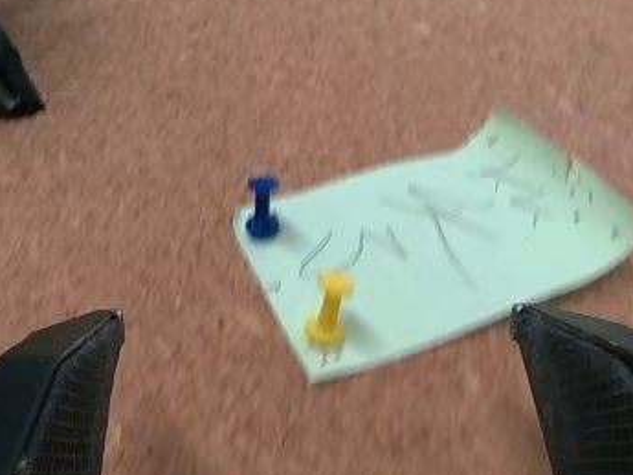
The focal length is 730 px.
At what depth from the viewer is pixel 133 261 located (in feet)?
0.506

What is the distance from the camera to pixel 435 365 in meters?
0.138

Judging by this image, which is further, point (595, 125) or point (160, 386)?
point (595, 125)

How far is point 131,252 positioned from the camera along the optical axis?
0.156 metres

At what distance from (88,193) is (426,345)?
8.6 centimetres

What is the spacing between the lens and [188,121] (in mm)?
193

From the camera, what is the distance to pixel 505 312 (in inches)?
5.85

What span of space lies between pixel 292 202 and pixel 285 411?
0.058m

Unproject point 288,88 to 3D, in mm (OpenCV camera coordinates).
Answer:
(-8, -42, 207)

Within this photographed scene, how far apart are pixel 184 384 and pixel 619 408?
0.076 m

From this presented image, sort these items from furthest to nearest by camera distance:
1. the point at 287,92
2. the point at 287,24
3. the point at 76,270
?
1. the point at 287,24
2. the point at 287,92
3. the point at 76,270

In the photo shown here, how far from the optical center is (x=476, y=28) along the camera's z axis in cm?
23.5

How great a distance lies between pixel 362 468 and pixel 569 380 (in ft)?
0.132

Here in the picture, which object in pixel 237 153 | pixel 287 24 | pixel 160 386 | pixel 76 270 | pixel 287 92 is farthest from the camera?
pixel 287 24

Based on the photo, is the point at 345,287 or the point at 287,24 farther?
the point at 287,24

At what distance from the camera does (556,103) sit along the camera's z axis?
0.672 feet

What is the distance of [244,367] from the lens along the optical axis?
13.5 centimetres

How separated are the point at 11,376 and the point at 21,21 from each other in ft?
0.628

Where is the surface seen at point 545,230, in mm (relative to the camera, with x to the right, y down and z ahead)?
(51, -1, 167)

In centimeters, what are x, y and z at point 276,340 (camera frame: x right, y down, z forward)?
(-0.8, 2.0, 14.0)

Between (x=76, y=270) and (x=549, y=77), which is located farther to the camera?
(x=549, y=77)

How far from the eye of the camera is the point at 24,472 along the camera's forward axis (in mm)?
63

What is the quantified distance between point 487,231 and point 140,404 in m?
0.085
